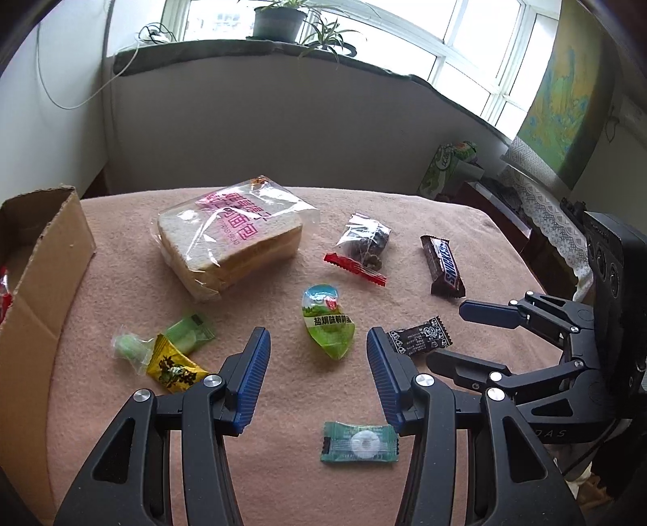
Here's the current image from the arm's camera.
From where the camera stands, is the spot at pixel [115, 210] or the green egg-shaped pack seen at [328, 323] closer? green egg-shaped pack seen at [328, 323]
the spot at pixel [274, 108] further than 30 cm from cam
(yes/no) yes
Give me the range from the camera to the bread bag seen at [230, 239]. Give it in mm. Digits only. 156
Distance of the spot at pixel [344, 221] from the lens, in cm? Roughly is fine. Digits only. 26
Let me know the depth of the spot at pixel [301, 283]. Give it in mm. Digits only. 195
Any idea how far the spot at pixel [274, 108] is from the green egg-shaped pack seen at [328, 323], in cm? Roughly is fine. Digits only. 62
